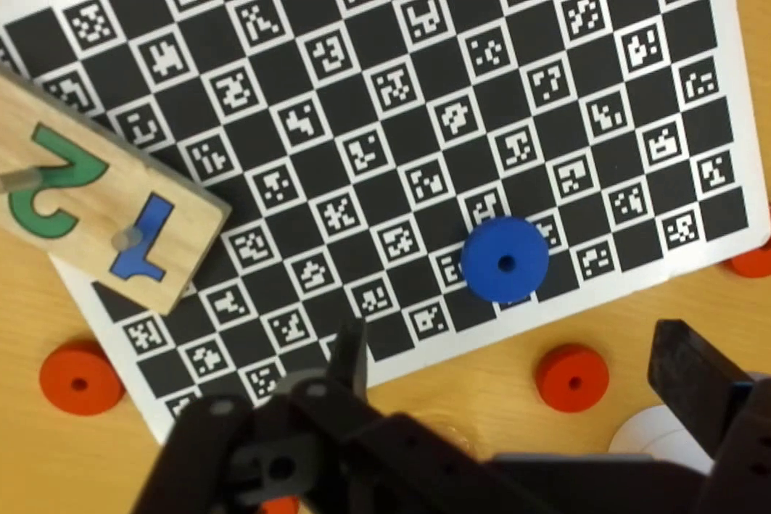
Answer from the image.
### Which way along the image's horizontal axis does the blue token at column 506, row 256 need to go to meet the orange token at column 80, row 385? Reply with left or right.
Left.

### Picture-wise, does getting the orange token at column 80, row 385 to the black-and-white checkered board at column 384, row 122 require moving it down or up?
Up.

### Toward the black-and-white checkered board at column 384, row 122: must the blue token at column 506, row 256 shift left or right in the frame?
Left.

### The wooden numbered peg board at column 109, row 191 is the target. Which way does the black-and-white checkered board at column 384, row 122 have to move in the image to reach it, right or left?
Left.

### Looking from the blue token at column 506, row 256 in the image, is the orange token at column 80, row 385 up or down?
Down.

